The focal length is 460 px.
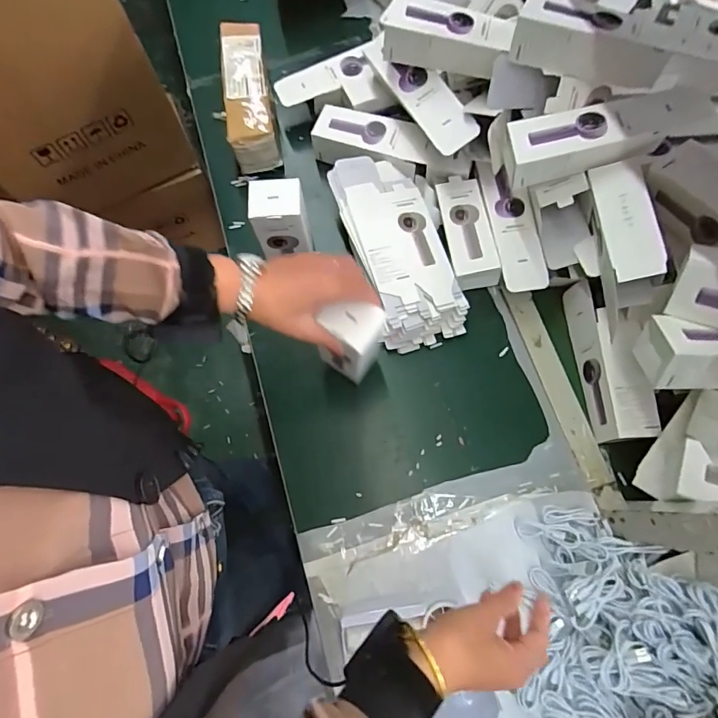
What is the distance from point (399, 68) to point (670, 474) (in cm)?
68.2

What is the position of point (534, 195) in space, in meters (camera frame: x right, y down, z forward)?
(0.251, -0.234, 0.652)

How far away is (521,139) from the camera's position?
1.985 feet

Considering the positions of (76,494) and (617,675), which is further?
(617,675)

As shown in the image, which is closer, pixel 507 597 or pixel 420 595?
pixel 507 597

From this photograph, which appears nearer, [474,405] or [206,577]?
[206,577]

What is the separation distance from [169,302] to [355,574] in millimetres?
428

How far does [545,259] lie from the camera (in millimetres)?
677

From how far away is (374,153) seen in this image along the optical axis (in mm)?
758

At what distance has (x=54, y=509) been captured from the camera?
18.5 centimetres

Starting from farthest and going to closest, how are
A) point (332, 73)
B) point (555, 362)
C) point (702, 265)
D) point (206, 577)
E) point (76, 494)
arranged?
1. point (332, 73)
2. point (555, 362)
3. point (702, 265)
4. point (206, 577)
5. point (76, 494)

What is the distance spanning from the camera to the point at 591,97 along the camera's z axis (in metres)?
0.619

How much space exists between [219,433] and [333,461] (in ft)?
2.796

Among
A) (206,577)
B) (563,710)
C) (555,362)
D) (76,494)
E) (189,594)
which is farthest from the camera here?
(555,362)

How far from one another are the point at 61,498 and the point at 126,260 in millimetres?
254

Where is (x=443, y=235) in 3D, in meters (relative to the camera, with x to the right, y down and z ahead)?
(0.135, -0.197, 0.727)

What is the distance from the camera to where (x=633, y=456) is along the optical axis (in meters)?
0.652

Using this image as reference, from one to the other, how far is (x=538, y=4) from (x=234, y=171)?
528 millimetres

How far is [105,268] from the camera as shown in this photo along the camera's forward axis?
38.1 centimetres

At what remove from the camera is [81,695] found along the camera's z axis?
0.171 m

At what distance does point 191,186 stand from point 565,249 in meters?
1.062

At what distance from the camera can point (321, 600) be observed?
0.602 metres

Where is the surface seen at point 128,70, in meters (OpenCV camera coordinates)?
(-0.543, -0.681, 1.075)
